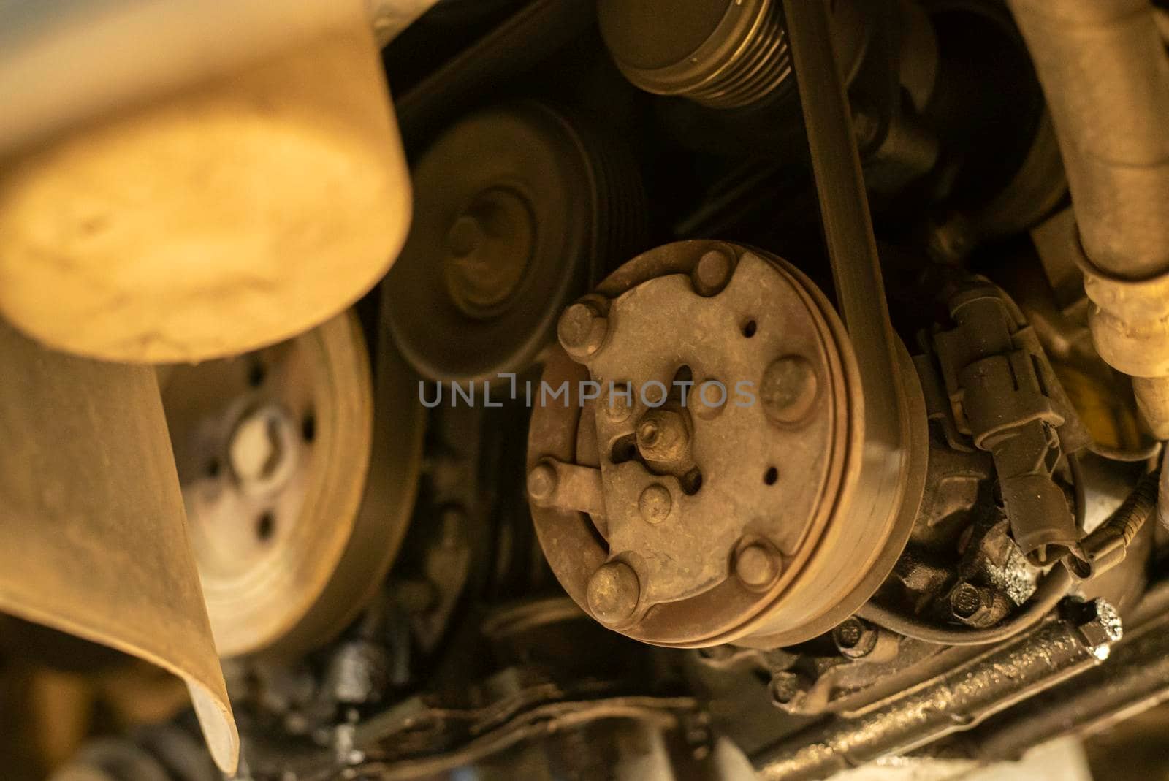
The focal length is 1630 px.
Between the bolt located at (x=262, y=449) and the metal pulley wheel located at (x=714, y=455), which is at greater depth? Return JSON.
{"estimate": "bolt"}
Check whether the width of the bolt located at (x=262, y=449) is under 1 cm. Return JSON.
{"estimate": false}
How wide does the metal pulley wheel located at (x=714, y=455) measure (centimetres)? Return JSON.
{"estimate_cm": 11.1}
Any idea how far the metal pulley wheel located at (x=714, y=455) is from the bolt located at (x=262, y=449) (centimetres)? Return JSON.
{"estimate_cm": 22.1}
